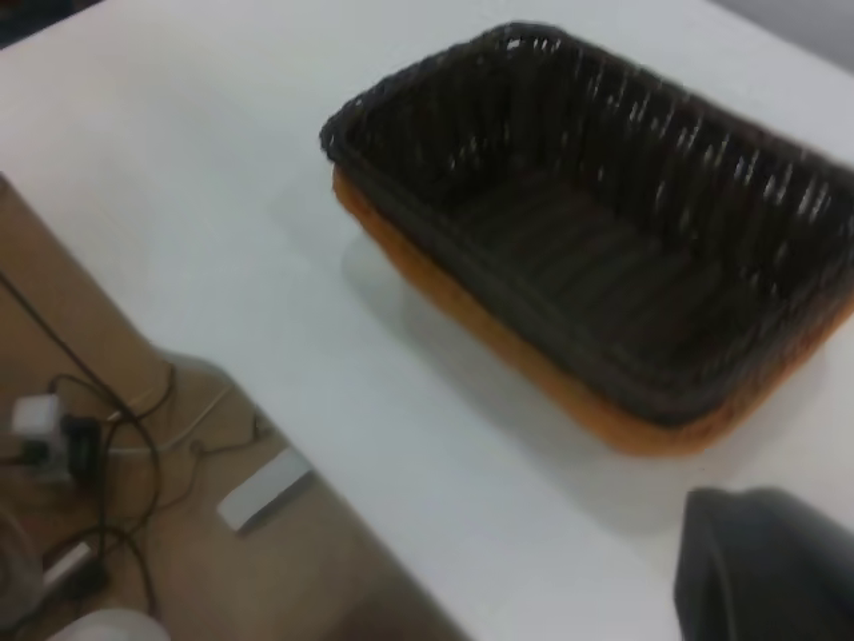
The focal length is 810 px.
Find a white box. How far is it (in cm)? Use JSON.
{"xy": [262, 489], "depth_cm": 135.9}
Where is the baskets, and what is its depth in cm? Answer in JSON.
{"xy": [614, 282], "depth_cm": 55.4}
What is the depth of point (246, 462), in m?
1.397
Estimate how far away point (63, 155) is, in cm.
68.8
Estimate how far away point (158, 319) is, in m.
0.585
